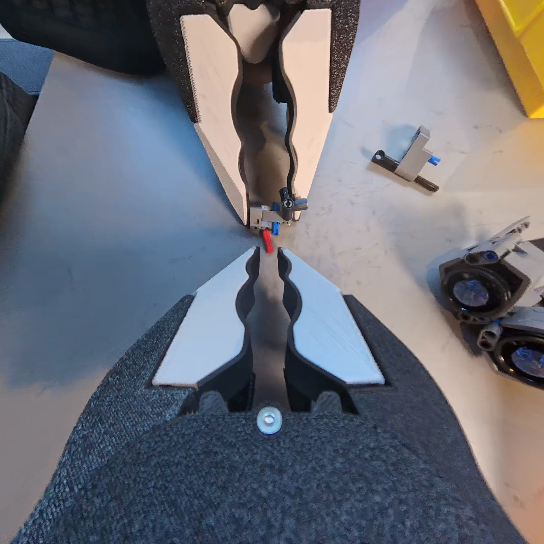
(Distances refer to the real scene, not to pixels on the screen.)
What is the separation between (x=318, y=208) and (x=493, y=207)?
136 mm

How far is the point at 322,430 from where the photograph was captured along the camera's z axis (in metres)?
0.050

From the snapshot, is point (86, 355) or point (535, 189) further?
point (535, 189)

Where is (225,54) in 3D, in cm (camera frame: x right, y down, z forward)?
(-2.3, -10.5, 11.1)

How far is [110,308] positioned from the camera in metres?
0.146

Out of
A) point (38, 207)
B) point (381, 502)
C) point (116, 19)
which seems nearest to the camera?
point (381, 502)

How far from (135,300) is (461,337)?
0.700 ft

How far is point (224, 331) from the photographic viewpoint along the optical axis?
78mm

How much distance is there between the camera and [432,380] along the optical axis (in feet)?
0.208

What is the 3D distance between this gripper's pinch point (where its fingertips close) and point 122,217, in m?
0.109

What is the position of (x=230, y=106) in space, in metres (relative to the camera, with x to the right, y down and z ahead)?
(-0.022, -0.087, 0.120)

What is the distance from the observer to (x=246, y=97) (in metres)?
0.194

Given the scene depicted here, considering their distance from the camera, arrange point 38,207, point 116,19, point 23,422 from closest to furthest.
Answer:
point 23,422 < point 38,207 < point 116,19

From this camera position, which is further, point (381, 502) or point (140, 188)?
point (140, 188)

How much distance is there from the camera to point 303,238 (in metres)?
0.163

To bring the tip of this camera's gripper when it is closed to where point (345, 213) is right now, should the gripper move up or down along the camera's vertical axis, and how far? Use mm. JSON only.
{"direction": "up", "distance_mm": 29}

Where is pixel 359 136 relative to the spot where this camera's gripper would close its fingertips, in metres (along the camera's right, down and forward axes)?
(0.072, -0.097, 0.035)

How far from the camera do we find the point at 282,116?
0.190m

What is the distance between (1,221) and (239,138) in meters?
0.175

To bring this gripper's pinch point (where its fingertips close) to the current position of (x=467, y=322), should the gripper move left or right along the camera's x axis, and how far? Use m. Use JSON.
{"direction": "right", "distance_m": 0.122}

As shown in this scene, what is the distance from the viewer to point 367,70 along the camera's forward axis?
207 mm

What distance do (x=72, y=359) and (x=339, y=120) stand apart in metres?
0.258

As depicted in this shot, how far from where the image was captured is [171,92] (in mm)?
192

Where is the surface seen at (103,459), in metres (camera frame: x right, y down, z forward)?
(-0.036, 0.040, 0.049)

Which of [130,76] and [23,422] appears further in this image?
[130,76]

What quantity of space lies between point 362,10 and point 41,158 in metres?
0.321

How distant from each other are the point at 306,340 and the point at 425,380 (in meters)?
0.034
